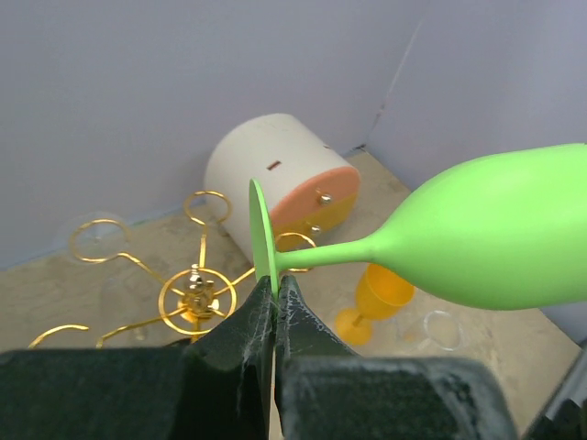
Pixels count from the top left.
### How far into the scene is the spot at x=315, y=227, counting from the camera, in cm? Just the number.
62.0

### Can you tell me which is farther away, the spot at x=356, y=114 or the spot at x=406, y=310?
spot at x=356, y=114

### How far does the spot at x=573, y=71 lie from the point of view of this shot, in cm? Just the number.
65.6

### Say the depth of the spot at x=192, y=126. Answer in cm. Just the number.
64.9

